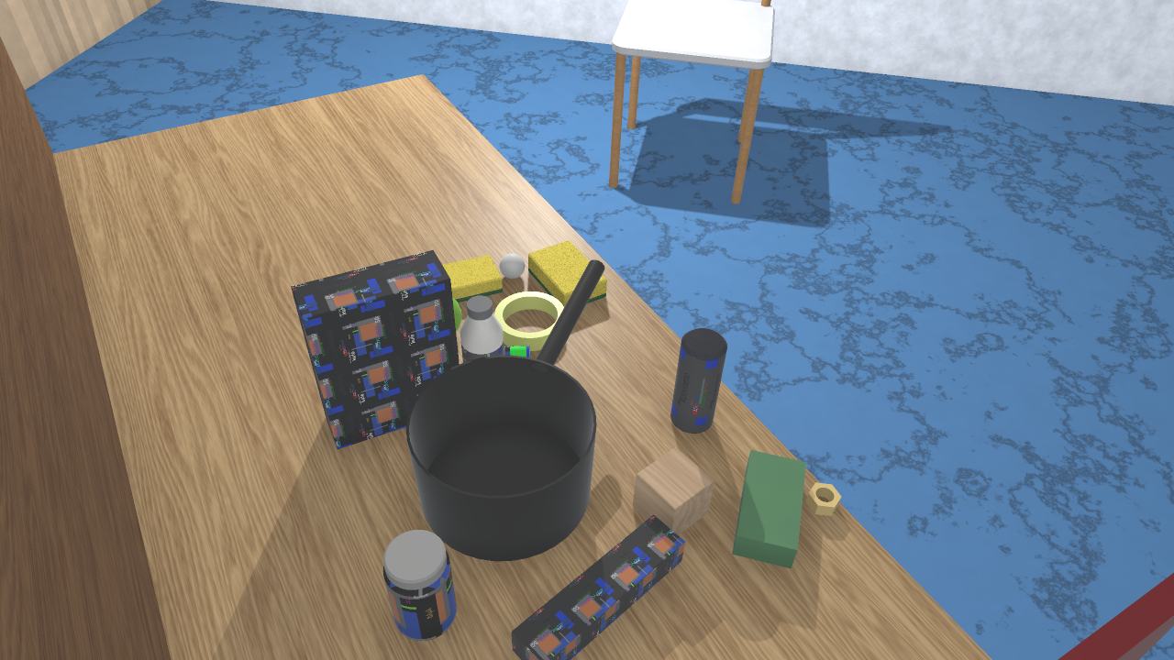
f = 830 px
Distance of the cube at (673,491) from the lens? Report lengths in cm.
approx. 88.7cm
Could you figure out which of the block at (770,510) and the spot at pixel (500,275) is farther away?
the spot at pixel (500,275)
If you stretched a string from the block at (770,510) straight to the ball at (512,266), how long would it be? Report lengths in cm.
approx. 52.5cm
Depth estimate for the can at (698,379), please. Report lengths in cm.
approx. 96.0cm
